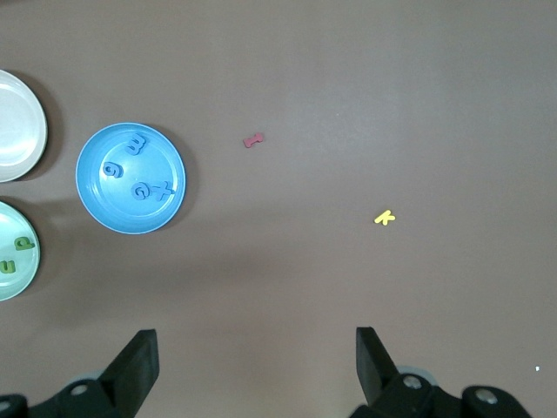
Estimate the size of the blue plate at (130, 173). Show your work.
True size ≈ 19.7 cm
Edges: (97, 133), (164, 223)
Size in pixels = √((164 − 97)² + (223 − 133)²) = 112 px
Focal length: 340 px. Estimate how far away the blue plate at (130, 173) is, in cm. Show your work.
Depth = focal length × true size ÷ size in pixels = 340 × 19.7 ÷ 112 = 59.8 cm
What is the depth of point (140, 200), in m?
0.616
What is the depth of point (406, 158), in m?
0.602
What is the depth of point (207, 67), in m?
0.590
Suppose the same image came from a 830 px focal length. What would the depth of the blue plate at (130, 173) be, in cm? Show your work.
Depth = focal length × true size ÷ size in pixels = 830 × 19.7 ÷ 112 = 146.0 cm
